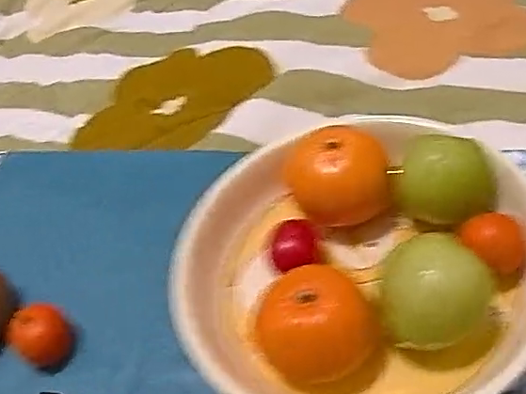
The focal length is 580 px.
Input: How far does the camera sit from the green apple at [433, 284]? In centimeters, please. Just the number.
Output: 25.0
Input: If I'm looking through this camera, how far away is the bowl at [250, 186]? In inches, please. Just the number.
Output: 13.5
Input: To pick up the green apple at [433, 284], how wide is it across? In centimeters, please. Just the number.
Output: 5.2
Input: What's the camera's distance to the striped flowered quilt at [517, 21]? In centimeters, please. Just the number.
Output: 75.8
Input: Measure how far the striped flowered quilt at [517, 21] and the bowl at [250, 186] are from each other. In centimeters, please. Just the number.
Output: 59.7
